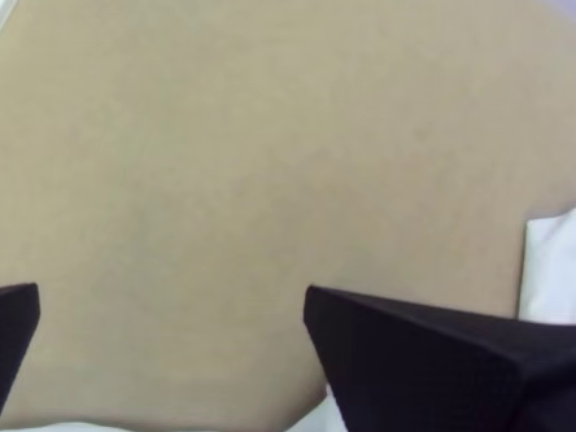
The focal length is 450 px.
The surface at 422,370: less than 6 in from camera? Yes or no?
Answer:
yes
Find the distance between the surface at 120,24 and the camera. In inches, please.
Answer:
10.8 in
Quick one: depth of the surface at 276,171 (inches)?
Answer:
11.1 in
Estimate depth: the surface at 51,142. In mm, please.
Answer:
256 mm
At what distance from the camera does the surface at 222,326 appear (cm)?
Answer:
26.5 cm
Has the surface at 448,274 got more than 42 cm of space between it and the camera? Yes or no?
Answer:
no
